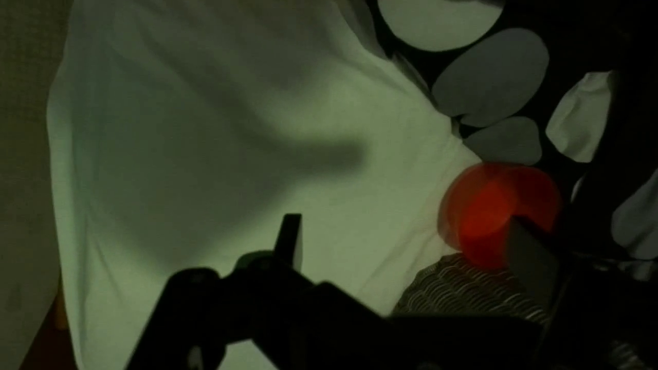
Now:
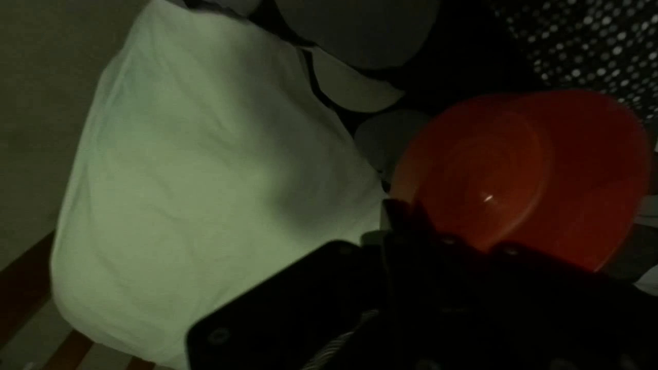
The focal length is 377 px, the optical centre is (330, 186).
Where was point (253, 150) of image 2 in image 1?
[302, 140]
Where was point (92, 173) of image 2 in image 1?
[97, 239]
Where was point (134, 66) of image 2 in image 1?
[111, 73]
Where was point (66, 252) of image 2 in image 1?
[93, 347]
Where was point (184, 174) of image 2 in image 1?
[223, 199]
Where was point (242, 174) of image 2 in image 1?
[295, 174]
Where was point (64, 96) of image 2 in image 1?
out of view
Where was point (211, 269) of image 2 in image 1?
hidden
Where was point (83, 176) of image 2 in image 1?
[83, 246]
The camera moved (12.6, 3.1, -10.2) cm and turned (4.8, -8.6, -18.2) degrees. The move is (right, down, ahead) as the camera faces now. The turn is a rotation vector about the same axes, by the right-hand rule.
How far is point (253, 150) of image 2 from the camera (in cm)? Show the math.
In image 1: (302, 140)
Lens distortion: small
Corrected for the turn = (302, 140) rotated by (-4.8, 8.6, 18.2) degrees = (369, 174)
Shift in x = 369 − 253 = 116 px
Pixels from centre = 369 − 330 = 39 px
Depth = (focal length × move right − pixels from centre × move ahead) ÷ shift = (377 × 12.6 − 39 × (-10.2)) ÷ 116 = (4750.2 − (-397.8)) ÷ 116 = 5148 ÷ 116 = 44.4 cm
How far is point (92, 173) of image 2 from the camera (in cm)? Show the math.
In image 1: (97, 239)
Lens distortion: small
Corrected for the turn = (97, 239) rotated by (-4.8, 8.6, 18.2) degrees = (158, 204)
Shift in x = 158 − 92 = 66 px
Pixels from centre = 158 − 330 = -172 px
Depth = (focal length × move right − pixels from centre × move ahead) ÷ shift = (377 × 12.6 − (-172) × (-10.2)) ÷ 66 = (4750.2 − 1754.4) ÷ 66 = 2995.8 ÷ 66 = 45.4 cm
